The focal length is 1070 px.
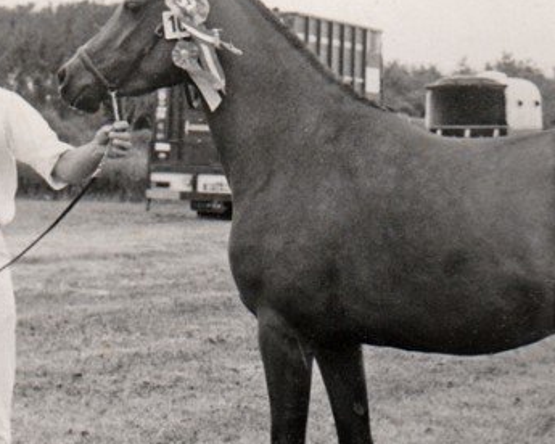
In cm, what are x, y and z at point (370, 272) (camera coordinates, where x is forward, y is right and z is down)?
(395, 34, 19)

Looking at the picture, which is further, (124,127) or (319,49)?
(319,49)

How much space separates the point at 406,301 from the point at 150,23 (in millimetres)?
1502

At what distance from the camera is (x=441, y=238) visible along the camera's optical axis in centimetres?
386

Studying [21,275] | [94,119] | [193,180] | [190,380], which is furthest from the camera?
[94,119]

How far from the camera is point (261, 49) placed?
432 centimetres

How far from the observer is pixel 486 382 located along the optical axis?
8.43 m

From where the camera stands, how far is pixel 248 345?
31.4 ft

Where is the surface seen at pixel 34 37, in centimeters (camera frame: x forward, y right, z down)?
(2824, -631, -478)

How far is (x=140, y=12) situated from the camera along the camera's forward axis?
431 centimetres

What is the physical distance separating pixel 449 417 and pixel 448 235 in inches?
146

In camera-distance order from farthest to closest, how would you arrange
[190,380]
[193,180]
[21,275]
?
[193,180], [21,275], [190,380]

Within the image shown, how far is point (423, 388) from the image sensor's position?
26.8ft

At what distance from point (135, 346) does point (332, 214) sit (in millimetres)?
5652

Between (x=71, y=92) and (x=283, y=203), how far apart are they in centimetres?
100

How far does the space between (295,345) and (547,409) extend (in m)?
4.04

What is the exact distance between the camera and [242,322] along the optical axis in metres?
10.4

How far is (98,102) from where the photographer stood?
4.40 metres

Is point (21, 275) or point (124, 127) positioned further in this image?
point (21, 275)

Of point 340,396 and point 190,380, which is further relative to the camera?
point 190,380

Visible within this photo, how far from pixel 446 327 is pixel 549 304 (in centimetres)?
38

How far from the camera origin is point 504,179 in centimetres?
386

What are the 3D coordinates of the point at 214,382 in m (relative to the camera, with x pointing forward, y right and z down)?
(8.24, -0.48, 1.23)
